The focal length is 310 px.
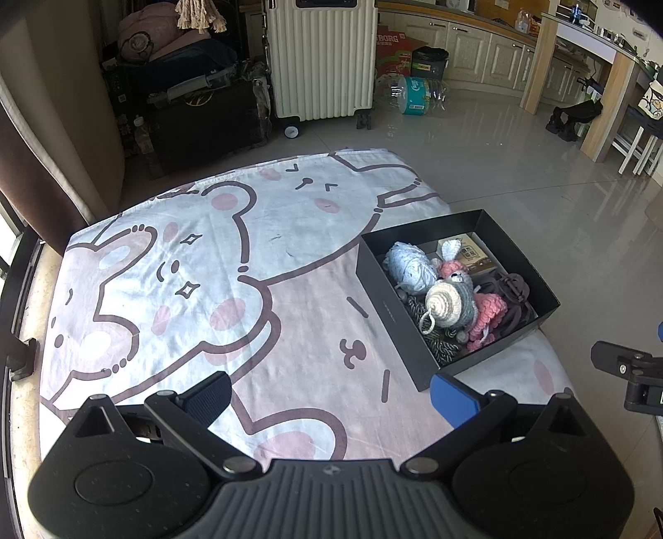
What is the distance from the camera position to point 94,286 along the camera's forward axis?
0.395m

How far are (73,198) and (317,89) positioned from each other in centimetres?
79.7

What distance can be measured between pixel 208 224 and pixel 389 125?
2.957ft

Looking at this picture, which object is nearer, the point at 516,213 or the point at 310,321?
the point at 310,321

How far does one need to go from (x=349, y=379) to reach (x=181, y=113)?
0.865 metres

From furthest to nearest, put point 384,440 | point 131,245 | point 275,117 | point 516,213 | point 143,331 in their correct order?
point 275,117, point 516,213, point 131,245, point 143,331, point 384,440

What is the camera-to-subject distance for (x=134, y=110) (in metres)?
0.706

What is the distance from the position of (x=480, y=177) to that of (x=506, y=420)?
0.993 meters

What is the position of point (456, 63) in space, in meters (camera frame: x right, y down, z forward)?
(0.732, -1.385, 1.279)

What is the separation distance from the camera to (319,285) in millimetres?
388

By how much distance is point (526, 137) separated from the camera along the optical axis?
1118 millimetres

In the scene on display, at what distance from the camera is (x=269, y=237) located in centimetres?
43.6

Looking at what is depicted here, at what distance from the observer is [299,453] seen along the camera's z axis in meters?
0.277

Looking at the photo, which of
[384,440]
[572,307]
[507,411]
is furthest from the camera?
[572,307]

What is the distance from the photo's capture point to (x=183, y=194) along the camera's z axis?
0.495 meters

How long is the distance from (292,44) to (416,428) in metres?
1.009

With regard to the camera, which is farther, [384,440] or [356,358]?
[356,358]

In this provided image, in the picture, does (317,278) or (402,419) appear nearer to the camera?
(402,419)

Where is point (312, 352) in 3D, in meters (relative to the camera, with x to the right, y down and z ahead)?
(-0.020, 0.055, 0.338)

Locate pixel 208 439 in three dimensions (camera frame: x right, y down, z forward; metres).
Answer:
(-0.031, 0.035, 0.069)

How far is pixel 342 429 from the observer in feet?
0.955

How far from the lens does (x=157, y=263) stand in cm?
41.4

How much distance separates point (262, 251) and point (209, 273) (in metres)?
0.080
